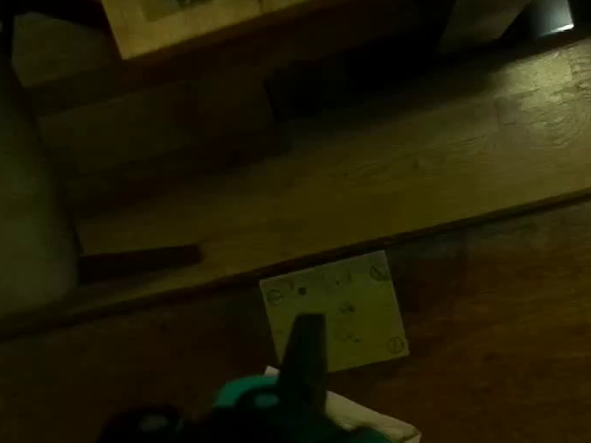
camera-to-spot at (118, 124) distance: 0.786m
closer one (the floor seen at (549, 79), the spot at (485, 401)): the spot at (485, 401)
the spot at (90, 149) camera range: 0.794m
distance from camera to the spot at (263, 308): 0.384m
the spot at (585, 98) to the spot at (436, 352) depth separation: 0.318m
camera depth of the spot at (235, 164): 0.765m
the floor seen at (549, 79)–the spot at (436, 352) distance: 0.450m
